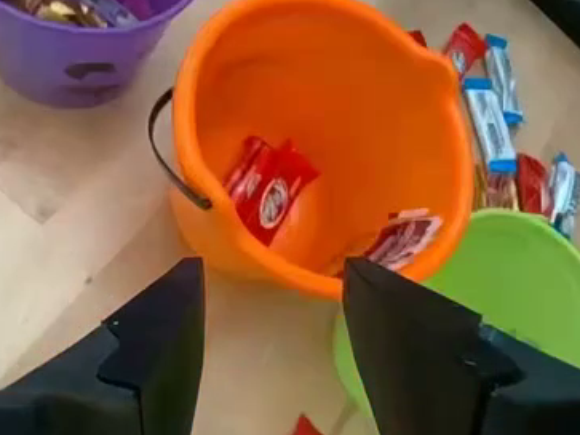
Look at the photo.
With 50 cm more along my pointing direction, would I still be short of the orange bucket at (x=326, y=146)? Answer yes or no.
No

The gripper must shift which way to line up with the orange bucket, left or right?
Hmm, right.

